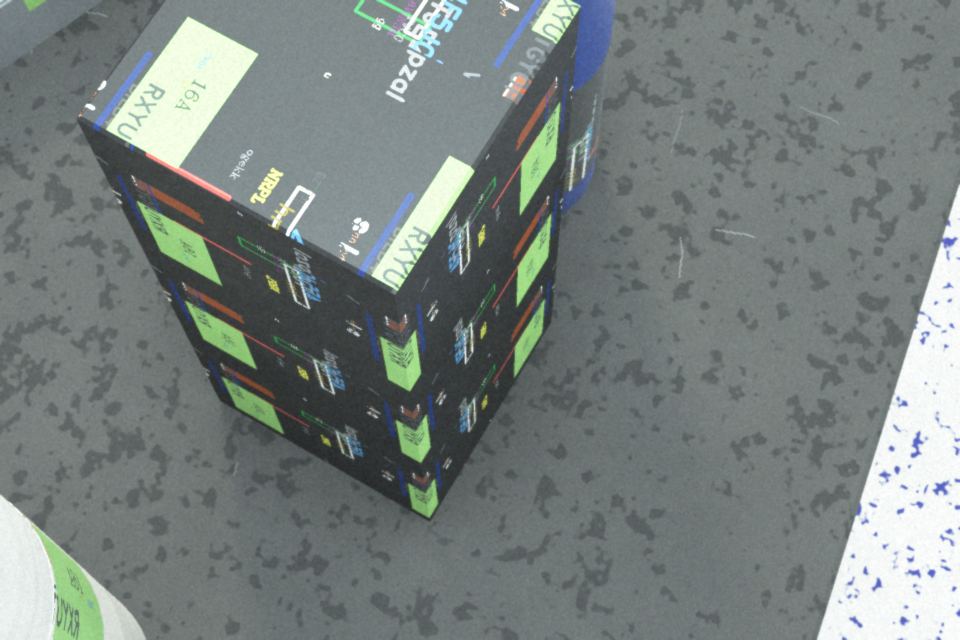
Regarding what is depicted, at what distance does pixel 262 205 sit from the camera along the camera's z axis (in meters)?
0.32

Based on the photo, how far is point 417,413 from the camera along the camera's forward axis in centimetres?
39.5

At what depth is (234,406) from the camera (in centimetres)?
49.9

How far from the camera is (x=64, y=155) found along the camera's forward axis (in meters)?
0.53

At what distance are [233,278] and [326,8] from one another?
2.62 inches

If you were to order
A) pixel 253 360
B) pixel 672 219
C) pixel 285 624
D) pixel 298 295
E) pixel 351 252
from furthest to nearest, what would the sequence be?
1. pixel 672 219
2. pixel 285 624
3. pixel 253 360
4. pixel 298 295
5. pixel 351 252

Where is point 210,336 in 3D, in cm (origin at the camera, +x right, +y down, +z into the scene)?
(-6.8, 0.4, 43.5)

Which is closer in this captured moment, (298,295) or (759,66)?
(298,295)

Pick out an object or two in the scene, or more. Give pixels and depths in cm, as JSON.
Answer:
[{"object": "box", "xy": [351, 211], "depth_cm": 32.3}]

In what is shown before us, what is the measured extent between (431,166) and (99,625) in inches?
6.22

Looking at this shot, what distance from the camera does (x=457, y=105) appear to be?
0.33m

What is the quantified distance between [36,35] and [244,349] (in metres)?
0.17

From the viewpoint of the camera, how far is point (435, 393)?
0.40 meters

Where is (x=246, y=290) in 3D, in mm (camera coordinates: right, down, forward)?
(-51, -6, 375)

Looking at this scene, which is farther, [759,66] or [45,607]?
[759,66]

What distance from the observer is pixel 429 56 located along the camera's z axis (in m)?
0.33

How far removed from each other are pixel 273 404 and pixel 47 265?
10.0 cm

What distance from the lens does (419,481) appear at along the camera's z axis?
1.478 ft
